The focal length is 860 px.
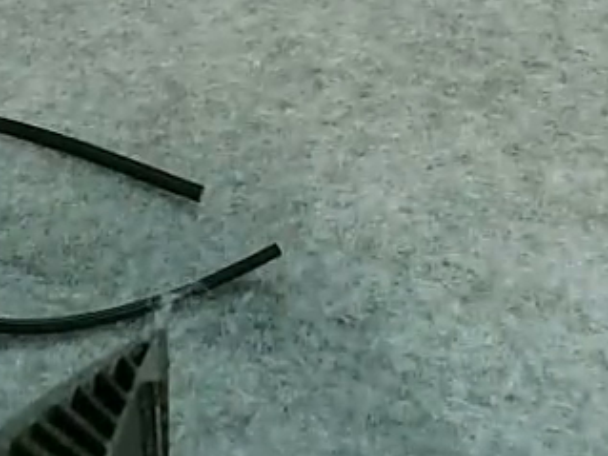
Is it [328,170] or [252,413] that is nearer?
[252,413]

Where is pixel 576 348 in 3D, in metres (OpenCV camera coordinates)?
(0.068, 0.030, 0.225)

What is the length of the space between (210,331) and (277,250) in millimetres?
28

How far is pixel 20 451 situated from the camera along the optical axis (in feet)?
0.33

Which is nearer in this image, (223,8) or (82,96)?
(82,96)

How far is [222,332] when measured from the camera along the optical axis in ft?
0.71

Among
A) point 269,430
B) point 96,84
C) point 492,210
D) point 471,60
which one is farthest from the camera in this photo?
point 471,60

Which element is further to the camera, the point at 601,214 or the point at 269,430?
the point at 601,214

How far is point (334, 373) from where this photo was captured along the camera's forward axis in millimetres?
214

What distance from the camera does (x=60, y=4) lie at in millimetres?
302

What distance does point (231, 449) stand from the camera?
19.8cm

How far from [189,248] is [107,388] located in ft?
0.39

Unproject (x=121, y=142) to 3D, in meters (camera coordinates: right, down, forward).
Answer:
(-0.056, -0.026, 0.259)

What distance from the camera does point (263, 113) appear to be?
0.27 meters

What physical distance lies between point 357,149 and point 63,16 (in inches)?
4.64

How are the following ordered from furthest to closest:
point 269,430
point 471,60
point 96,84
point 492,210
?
point 471,60 → point 96,84 → point 492,210 → point 269,430

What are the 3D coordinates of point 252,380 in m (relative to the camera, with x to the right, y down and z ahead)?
(-0.013, 0.037, 0.210)

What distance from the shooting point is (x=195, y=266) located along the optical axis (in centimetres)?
23.1

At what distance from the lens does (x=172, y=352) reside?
213 millimetres

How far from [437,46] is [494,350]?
123mm

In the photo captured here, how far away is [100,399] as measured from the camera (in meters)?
0.12

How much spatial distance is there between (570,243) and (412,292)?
1.95 inches
